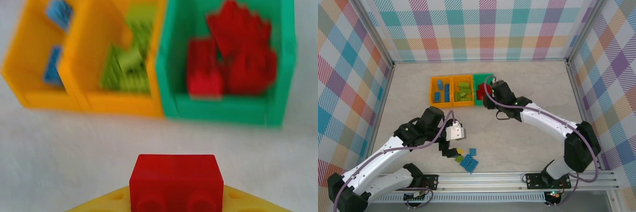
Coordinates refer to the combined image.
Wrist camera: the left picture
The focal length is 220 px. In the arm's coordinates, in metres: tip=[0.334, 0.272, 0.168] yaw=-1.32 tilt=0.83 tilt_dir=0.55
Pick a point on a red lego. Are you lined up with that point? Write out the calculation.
Red lego: pixel (176, 201)
Going straight down, the gripper lands at: (220, 192)
Offset right in the image ≈ 0.009 m (measured parallel to the ground, though from here the point appears left of the landing spot)
Offset up in the image ≈ 0.000 m
Image right, in the arm's axes = (cos(yaw), sin(yaw)) = (cos(-1.32), sin(-1.32)) = (0.248, -0.969)
Image up, in the arm's axes = (-sin(yaw), cos(yaw)) = (0.969, 0.248)
Move = offset right × image right + offset up × image up = 0.009 × (0.248, -0.969) + 0.000 × (0.969, 0.248) = (0.002, -0.009) m
Target = tip + move = (0.334, 0.272) + (0.002, -0.009) = (0.336, 0.263) m
Length of the move = √(0.002² + (-0.009)²) = 0.009 m
Lined up (within 0.02 m)? 0.009 < 0.02, so yes
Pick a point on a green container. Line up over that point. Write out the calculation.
Green container: pixel (224, 116)
Going straight down, the gripper lands at: (220, 192)
Offset right in the image ≈ 0.014 m
Offset up in the image ≈ 0.073 m
Image right, in the arm's axes = (cos(yaw), sin(yaw)) = (cos(-1.32), sin(-1.32)) = (0.248, -0.969)
Image up, in the arm's axes = (-sin(yaw), cos(yaw)) = (0.969, 0.248)
Move = offset right × image right + offset up × image up = 0.014 × (0.248, -0.969) + 0.073 × (0.969, 0.248) = (0.074, 0.005) m
Target = tip + move = (0.334, 0.272) + (0.074, 0.005) = (0.408, 0.277) m
Length of the move = √(0.074² + 0.005²) = 0.074 m
Lined up before the move (within 0.02 m)? 0.074 ≥ 0.02, so no
